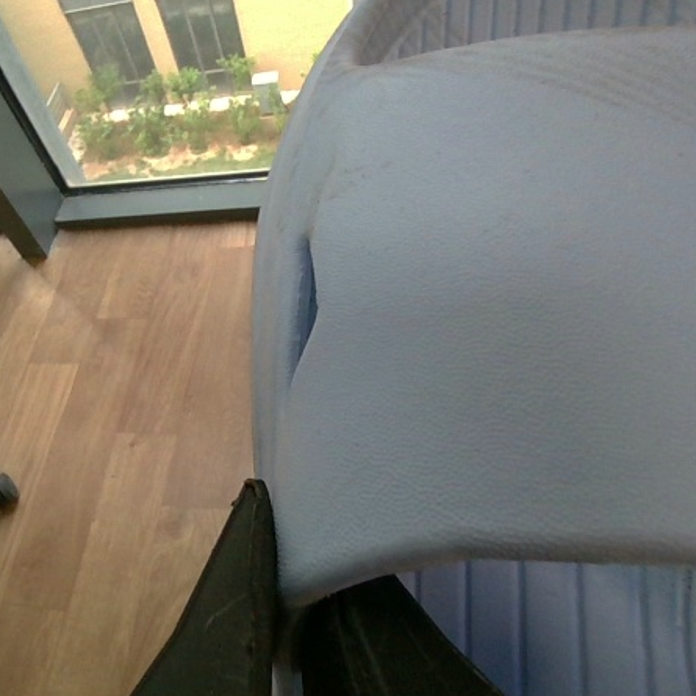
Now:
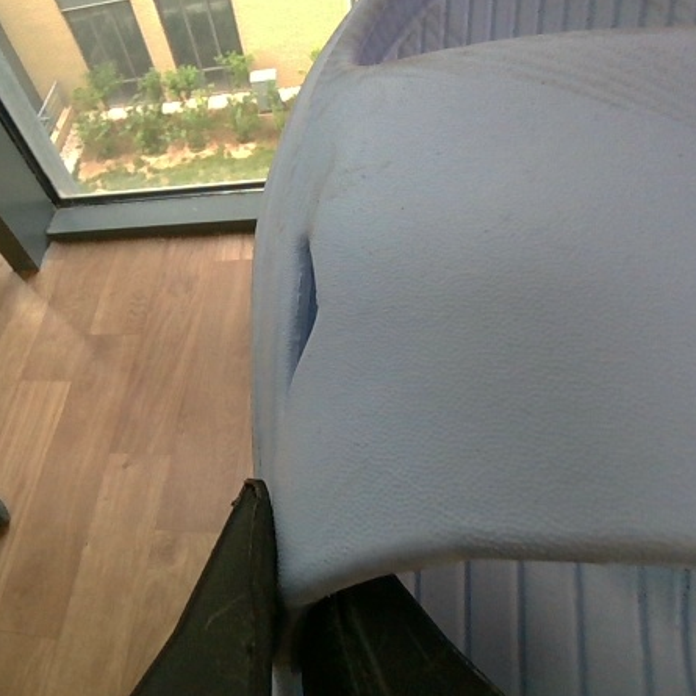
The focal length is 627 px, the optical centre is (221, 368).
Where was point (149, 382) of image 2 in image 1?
[155, 364]
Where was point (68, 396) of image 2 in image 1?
[75, 378]
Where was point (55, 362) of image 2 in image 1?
[63, 345]
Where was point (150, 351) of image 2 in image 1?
[157, 334]
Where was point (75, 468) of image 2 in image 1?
[83, 447]
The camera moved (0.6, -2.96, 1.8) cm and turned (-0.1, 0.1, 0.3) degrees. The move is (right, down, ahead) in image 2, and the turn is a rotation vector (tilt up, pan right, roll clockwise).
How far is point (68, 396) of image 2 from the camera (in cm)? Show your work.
Same point in image 1: (75, 378)
Lens distortion: small
Without the rotation = (75, 378) rotated by (0.1, -0.1, -0.3) degrees = (74, 378)
Parallax in y = 378 − 396 = -18 px
Pixels from centre = 378 − 368 = 10 px
Depth = (focal length × move down − pixels from centre × move ahead) ÷ parallax = (627 × (-2.96) − 10 × 1.8) ÷ (-18) = (-1855.92 − 18) ÷ (-18) = -1873.92 ÷ (-18) = 104.1 cm
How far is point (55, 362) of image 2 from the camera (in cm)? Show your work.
Same point in image 1: (63, 345)
Lens distortion: small
Without the rotation = (63, 345) rotated by (0.1, -0.1, -0.3) degrees = (62, 345)
Parallax in y = 345 − 362 = -17 px
Pixels from centre = 345 − 368 = -23 px
Depth = (focal length × move down − pixels from centre × move ahead) ÷ parallax = (627 × (-2.96) − (-23) × 1.8) ÷ (-17) = (-1855.92 − (-41.4)) ÷ (-17) = -1814.52 ÷ (-17) = 106.7 cm
